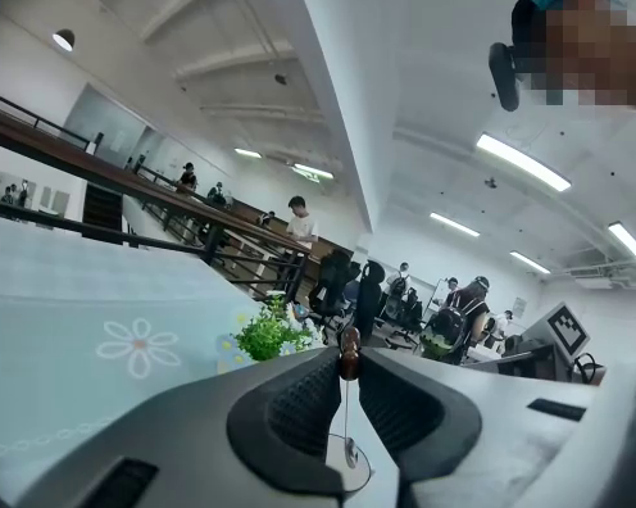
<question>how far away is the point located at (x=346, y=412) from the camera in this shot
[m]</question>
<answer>Roughly 0.33 m.</answer>
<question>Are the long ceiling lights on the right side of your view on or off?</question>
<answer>They are switched on.</answer>
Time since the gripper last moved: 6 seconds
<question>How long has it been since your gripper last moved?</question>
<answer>6 seconds</answer>
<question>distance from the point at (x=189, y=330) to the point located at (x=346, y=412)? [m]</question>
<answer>I get 0.39 m.</answer>
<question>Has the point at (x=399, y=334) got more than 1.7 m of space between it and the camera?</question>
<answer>yes</answer>
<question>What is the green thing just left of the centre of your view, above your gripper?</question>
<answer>A small leafy plant</answer>
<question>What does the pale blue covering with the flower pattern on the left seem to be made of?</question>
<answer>It seems to be made of fabric or a soft plastic sheet.</answer>
